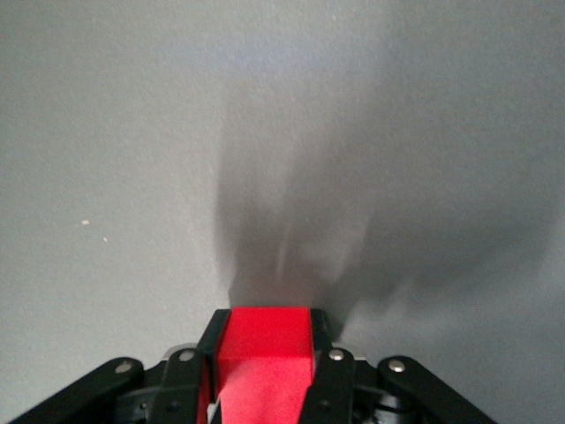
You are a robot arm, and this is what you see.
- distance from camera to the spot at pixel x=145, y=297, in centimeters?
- 16.6 cm
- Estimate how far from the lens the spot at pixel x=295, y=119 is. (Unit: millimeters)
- 134 mm
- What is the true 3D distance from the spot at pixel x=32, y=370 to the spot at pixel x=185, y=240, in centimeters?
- 12.8 cm
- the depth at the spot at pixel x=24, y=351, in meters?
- 0.187 m
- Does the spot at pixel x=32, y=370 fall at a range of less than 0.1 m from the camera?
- no
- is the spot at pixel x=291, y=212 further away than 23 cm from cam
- no
